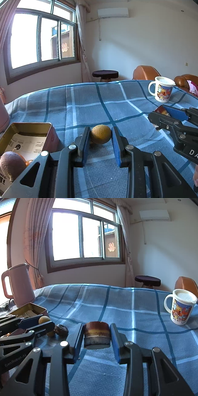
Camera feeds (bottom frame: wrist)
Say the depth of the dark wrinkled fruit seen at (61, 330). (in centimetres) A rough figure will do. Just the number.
20
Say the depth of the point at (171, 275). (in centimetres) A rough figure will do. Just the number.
173
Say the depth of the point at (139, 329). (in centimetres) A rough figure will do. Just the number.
22
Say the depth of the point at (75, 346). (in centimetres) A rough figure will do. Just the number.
7
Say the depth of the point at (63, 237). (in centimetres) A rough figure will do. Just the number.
116
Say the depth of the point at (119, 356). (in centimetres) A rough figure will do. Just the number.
6
